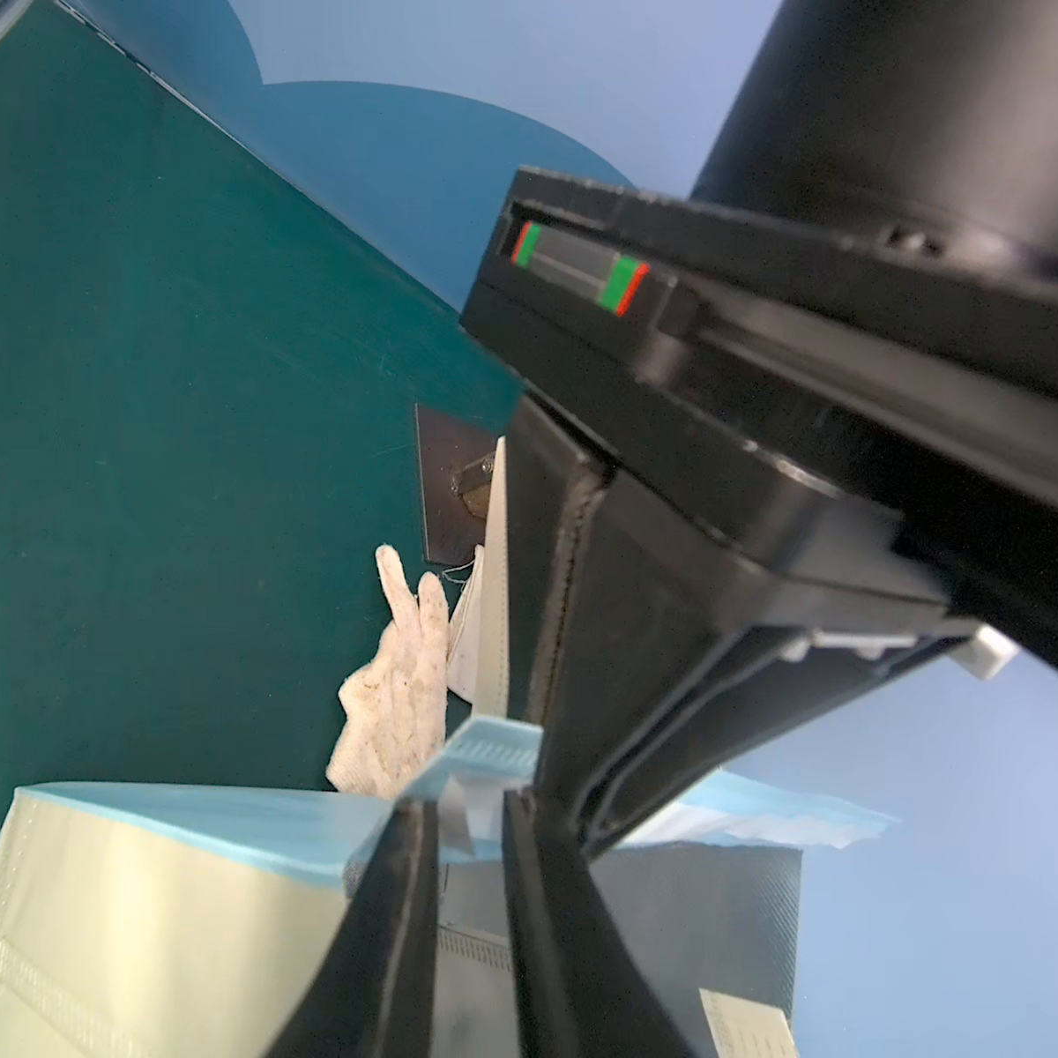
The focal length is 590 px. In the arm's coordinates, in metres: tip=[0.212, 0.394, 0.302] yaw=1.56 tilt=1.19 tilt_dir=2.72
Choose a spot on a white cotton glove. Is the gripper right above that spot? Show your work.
White cotton glove: pixel (395, 695)
Going straight down, the gripper lands at: (445, 841)
Gap right in the image ≈ 0.199 m, after correcting for the viewing angle (in raw pixels, the point is left of the landing spot)
Gap up in the image ≈ 0.109 m
Image right, in the arm's axes = (cos(yaw), sin(yaw)) = (cos(1.56), sin(1.56)) = (0.011, 1.000)
Image up, in the arm's axes = (-sin(yaw), cos(yaw)) = (-1.000, 0.011)
Move = gap right · image right + gap up · image up = 0.199 · (0.011, 1.000) + 0.109 · (-1.000, 0.011) = (-0.107, 0.200) m
Goal = tip + move = (0.212, 0.394) + (-0.107, 0.200) = (0.105, 0.594) m
Distance to move = √((-0.107)² + 0.200²) = 0.227 m
Lined up (within 0.02 m)? 0.227 ≥ 0.02, so no
